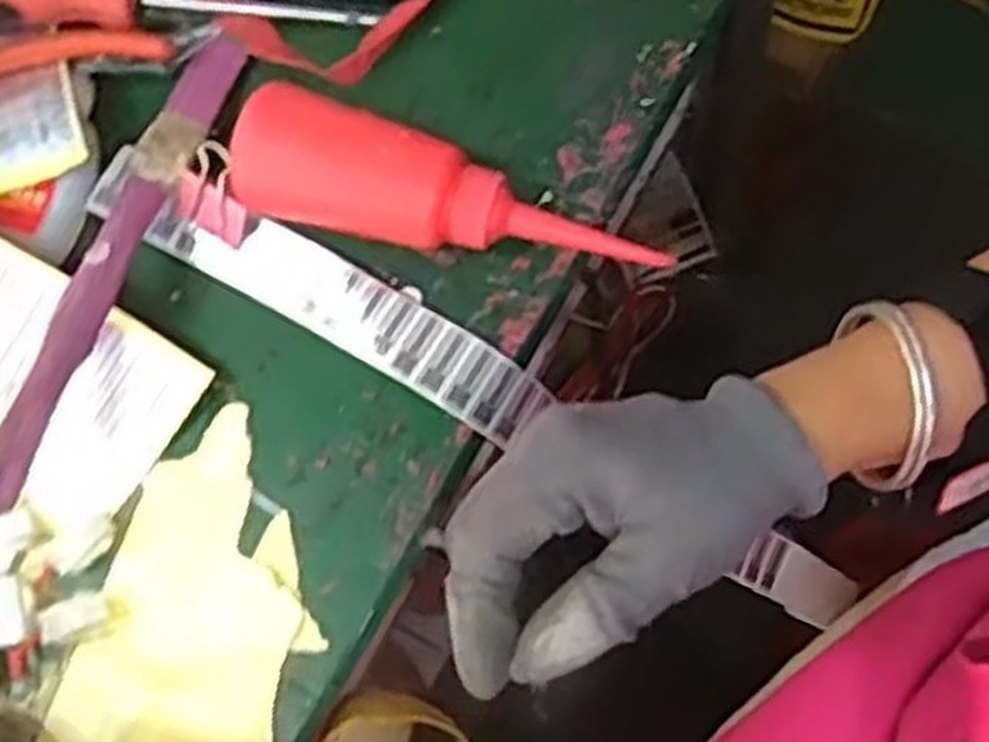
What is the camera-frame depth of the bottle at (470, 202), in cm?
42.5
